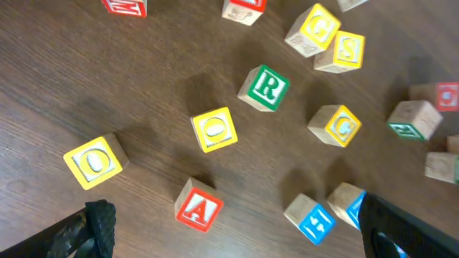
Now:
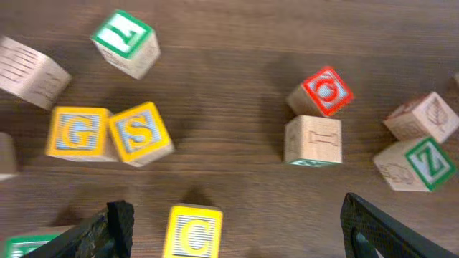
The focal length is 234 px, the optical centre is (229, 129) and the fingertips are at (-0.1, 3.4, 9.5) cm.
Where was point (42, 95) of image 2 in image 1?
out of view
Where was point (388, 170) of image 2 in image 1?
[434, 162]
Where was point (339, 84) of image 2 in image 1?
[456, 97]
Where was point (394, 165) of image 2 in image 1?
[442, 161]
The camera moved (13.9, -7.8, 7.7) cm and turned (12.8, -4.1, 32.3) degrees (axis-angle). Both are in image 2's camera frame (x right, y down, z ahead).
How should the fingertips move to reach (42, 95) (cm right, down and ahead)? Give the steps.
Match in image 1: out of view, so can't triangulate
Depth ≈ 15.9 cm
Right of the camera ≈ -12.9 cm
Down from the camera ≈ -2.3 cm
Offset = (right, down, depth) - fingertips = (-12.9, -2.3, 15.9) - (-0.1, 3.4, 9.5) = (-12.8, -5.7, 6.4) cm
Between the fingers? no
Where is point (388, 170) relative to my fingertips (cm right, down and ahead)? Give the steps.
Match in image 1: (434, 162)
Lens distortion: small
Corrected for the turn = (434, 162) rotated by (-12.8, 4.1, -32.3) degrees = (464, 88)
Shift in y = 88 - 170 = -82 px
Pixels from centre = 88 - 129 = -41 px
Depth = (focal length · move down - pixels from centre · move ahead) / shift = (234 · (-7.8) - (-41) · 7.7) / (-82) = (-1825.2 - (-315.7)) / (-82) = -1509.5 / (-82) = 18.4 cm
Right of the camera ≈ 12.7 cm
Down from the camera ≈ 3.3 cm
Offset = (right, down, depth) - fingertips = (12.7, 3.3, 18.4) - (-0.1, 3.4, 9.5) = (12.8, -0.1, 8.9) cm
Between the fingers? no
